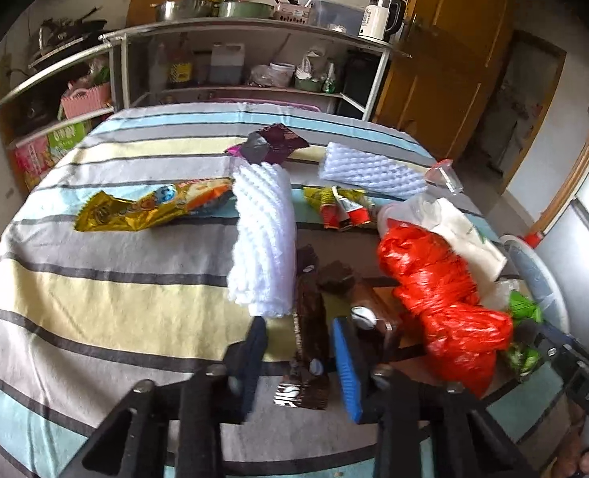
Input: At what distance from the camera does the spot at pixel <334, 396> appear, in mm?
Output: Approximately 102 millimeters.
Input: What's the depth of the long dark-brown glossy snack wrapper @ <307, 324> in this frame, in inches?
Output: Approximately 4.3 inches.
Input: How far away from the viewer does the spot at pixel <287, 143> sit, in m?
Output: Approximately 0.211 meters.
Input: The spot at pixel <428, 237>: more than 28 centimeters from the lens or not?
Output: No.
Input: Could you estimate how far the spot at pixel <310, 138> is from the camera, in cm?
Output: Approximately 30.7 centimeters.
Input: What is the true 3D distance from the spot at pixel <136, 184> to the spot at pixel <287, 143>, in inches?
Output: Approximately 5.7 inches.
